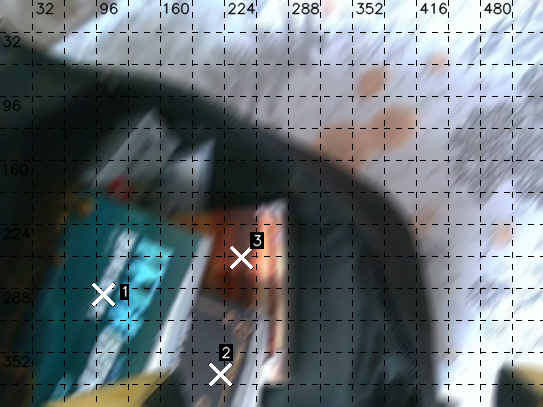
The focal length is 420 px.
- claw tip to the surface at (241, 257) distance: 6.8 inches.
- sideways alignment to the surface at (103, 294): Left 5.2 inches.
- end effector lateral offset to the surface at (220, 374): Left 2.4 inches.
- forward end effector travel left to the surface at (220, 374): 3.7 inches.
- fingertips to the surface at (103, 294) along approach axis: 5.1 inches.
